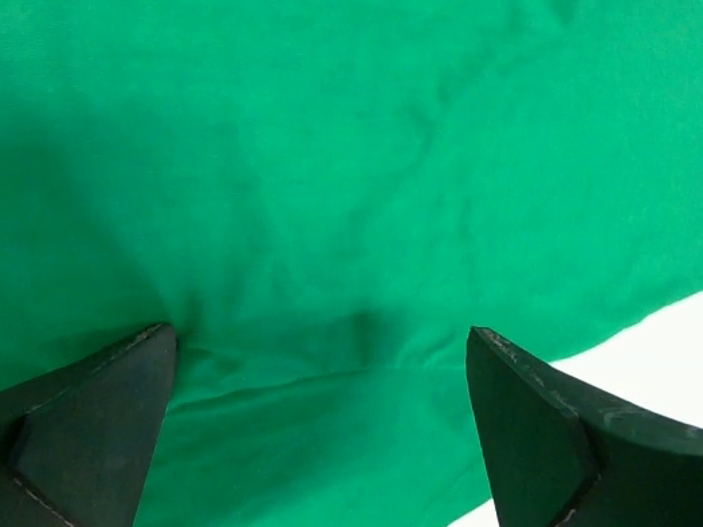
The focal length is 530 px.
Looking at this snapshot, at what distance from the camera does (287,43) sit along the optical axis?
0.452 ft

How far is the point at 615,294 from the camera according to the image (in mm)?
254

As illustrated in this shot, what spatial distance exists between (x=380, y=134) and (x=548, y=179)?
80mm

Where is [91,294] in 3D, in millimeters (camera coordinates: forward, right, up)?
(132, -66, -8)

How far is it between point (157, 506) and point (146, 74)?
0.414 ft

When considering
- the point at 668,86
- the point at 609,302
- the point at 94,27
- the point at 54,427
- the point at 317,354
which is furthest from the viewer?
the point at 609,302

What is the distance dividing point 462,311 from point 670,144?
0.416 ft

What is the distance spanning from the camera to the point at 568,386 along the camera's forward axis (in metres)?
0.10

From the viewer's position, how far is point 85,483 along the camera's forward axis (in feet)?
0.32

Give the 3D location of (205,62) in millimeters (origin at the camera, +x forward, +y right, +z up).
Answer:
(129, -36, 49)

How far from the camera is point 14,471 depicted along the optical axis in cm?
7.6

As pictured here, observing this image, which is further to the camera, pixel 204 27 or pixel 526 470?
pixel 204 27

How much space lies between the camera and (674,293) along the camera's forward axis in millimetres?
283

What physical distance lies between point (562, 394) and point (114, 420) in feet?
0.30

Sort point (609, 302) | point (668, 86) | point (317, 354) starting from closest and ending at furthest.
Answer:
point (317, 354)
point (668, 86)
point (609, 302)

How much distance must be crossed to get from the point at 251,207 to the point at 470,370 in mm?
76

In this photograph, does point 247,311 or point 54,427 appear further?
point 247,311

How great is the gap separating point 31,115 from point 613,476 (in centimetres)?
13.0

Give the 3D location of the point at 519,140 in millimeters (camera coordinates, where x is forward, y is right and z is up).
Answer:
(191, 60, 44)

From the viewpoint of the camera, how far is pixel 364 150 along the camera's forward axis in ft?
0.52

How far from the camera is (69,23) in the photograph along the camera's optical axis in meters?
0.11

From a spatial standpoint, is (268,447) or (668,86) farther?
(668,86)

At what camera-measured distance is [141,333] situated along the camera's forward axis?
0.13 metres
